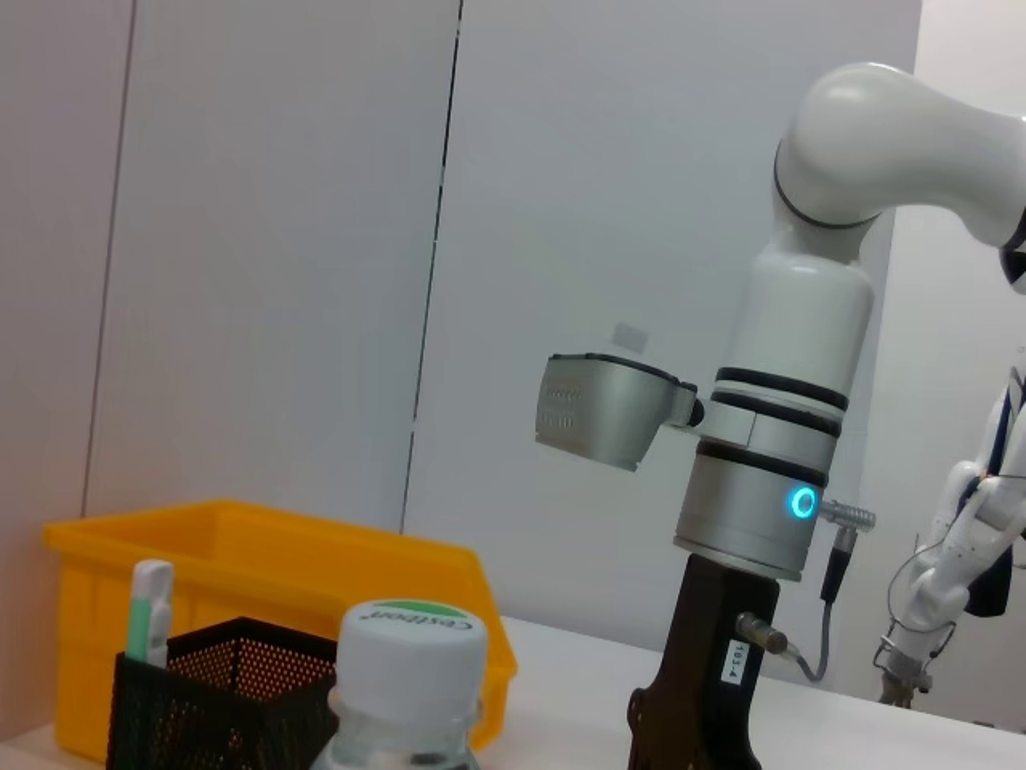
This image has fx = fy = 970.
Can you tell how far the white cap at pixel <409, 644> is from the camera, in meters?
Somewhere near 0.198 meters.
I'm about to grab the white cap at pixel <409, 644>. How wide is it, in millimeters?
Around 31 millimeters across.
